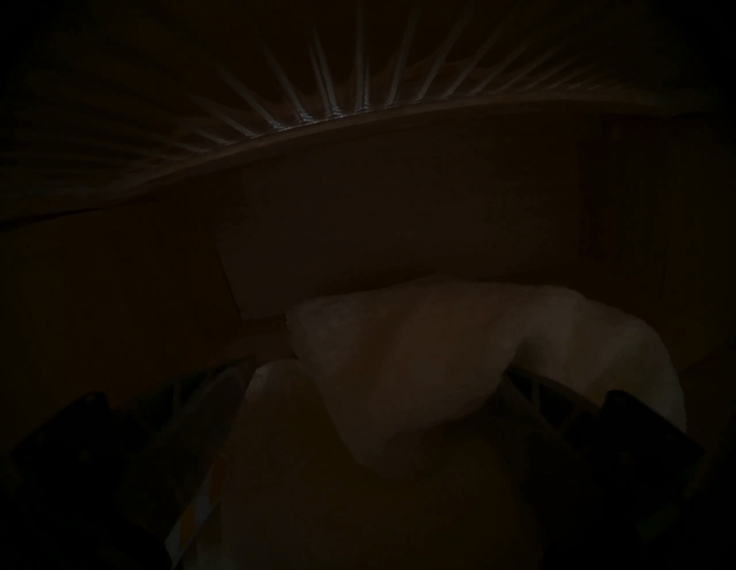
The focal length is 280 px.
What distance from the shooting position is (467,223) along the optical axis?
253 millimetres

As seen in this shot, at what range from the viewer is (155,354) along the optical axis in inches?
6.66

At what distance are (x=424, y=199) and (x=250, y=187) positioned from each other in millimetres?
156

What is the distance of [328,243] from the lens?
25.8 cm

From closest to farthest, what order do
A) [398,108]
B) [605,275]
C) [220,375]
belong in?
[220,375], [398,108], [605,275]

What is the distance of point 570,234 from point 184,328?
35.6cm

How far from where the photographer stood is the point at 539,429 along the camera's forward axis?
0.212ft

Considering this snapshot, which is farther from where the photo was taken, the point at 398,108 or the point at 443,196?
the point at 443,196

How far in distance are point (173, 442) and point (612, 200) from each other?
32.1cm

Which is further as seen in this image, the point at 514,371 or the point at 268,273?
the point at 268,273

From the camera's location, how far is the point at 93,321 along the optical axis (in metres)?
0.126

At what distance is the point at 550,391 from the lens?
2.89 inches

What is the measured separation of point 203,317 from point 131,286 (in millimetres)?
75

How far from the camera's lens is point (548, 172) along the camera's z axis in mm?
238

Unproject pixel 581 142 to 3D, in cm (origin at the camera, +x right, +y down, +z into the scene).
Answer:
(20.5, -13.3, 22.8)

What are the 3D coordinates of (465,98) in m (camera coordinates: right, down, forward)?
(0.043, -0.078, 0.109)

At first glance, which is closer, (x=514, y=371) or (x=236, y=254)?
(x=514, y=371)

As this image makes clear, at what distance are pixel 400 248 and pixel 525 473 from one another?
0.209m

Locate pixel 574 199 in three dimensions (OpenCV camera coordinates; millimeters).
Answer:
(204, -82, 245)

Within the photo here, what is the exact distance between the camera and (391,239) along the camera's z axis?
257mm

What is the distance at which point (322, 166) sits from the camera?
9.29 inches

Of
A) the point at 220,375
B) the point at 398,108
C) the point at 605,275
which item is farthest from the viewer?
the point at 605,275

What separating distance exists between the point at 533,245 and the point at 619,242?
7.5 cm
